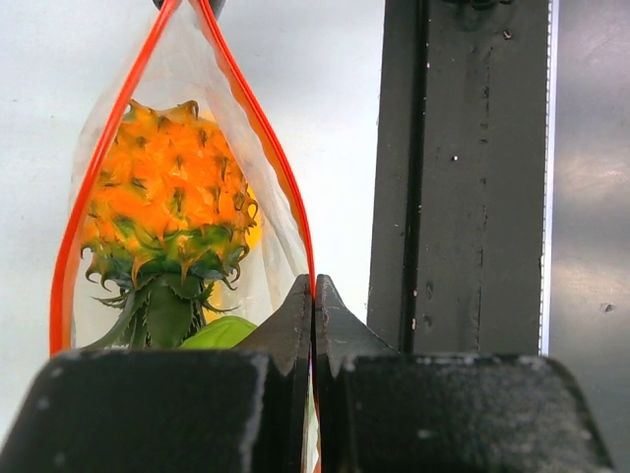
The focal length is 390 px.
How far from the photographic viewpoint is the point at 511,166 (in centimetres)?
35.2

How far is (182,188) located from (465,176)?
10.38 inches

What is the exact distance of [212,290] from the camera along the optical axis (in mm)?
207

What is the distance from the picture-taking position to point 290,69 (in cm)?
34.9

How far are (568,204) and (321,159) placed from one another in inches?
9.34

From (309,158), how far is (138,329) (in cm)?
21.4

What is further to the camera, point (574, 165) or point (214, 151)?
point (574, 165)

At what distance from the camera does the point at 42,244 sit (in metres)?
0.323

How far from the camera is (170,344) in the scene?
0.596ft

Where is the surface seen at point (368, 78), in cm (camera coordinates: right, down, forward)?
(5.0, -14.4, 35.5)

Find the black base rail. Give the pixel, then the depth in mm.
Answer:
[463, 177], 350 mm

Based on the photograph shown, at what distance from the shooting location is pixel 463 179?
1.147 ft

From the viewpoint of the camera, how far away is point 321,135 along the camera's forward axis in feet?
1.138

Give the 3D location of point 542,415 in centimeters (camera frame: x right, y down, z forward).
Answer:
(1.8, 1.4, 2.9)

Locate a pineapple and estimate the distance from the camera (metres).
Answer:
[167, 212], 0.179 metres

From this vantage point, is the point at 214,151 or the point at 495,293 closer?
the point at 214,151

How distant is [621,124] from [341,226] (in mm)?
293

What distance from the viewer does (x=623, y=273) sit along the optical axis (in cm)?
35.6

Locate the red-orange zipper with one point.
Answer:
(281, 163)

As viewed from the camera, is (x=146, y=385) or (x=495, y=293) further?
(x=495, y=293)
